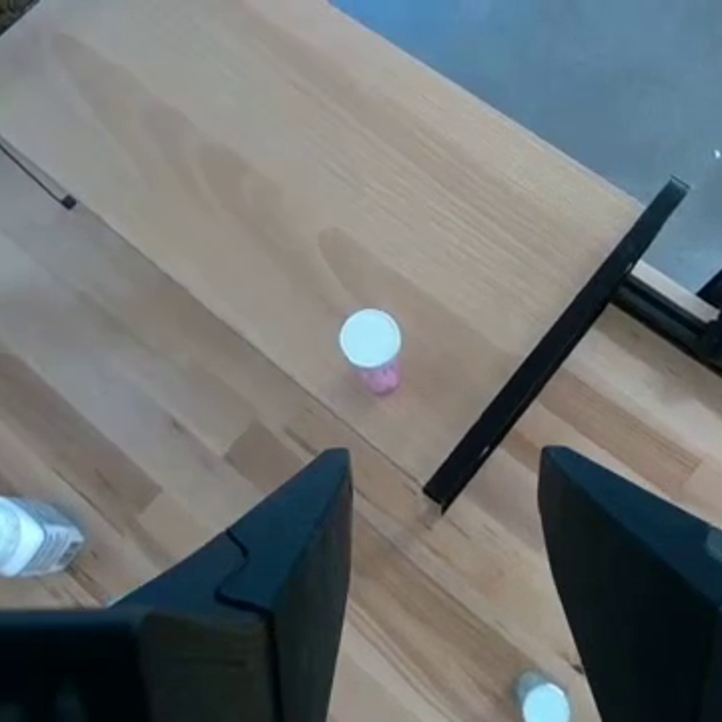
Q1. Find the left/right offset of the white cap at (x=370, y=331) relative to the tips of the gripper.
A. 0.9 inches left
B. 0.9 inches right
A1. A.

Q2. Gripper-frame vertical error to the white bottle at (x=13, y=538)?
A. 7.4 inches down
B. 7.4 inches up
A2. A.

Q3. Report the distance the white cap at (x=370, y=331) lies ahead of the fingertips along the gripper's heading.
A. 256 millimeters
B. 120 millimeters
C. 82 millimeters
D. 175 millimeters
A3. D.

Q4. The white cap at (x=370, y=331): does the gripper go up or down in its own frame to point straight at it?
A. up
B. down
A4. B.

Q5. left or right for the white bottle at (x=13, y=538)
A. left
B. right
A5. A.

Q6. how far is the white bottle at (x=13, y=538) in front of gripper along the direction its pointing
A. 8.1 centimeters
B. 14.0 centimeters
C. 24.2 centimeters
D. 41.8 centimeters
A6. C.

